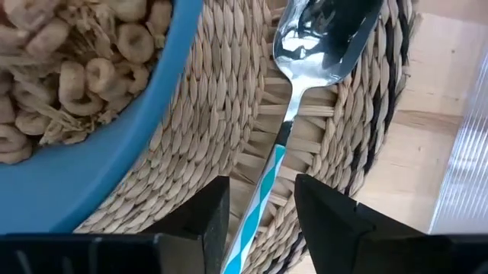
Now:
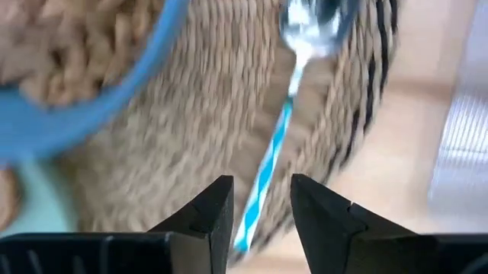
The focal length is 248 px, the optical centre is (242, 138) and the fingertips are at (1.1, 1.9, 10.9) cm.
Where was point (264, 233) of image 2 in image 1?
out of view
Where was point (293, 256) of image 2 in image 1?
out of view
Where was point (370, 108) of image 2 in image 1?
[373, 146]
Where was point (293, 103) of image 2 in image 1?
[289, 132]
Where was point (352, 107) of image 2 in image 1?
[352, 147]
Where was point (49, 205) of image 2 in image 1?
out of view
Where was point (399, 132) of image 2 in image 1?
[401, 169]
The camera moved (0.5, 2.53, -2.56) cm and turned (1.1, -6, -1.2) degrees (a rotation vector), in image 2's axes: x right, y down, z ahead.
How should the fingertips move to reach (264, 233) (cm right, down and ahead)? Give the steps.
In image 1: out of view, so can't triangulate
Depth by eye ≈ 17.0 cm
Right of the camera = (x - centre x) · depth / focal length = (264 - 242) · 17.0 / 248 = 1.5 cm
Down from the camera = (y - centre y) · depth / focal length = (233 - 138) · 17.0 / 248 = 6.5 cm
Offset = (right, down, depth) - fingertips = (1.5, 6.5, 17.0) - (1.1, 1.9, 10.9) = (0.4, 4.6, 6.1) cm
Between the fingers? no
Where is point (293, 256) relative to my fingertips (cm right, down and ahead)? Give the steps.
In image 1: out of view, so can't triangulate
Depth by eye ≈ 17.9 cm
Right of the camera = (x - centre x) · depth / focal length = (293 - 242) · 17.9 / 248 = 3.7 cm
Down from the camera = (y - centre y) · depth / focal length = (256 - 138) · 17.9 / 248 = 8.5 cm
Offset = (right, down, depth) - fingertips = (3.7, 8.5, 17.9) - (1.1, 1.9, 10.9) = (2.6, 6.6, 7.0) cm
Between the fingers? no
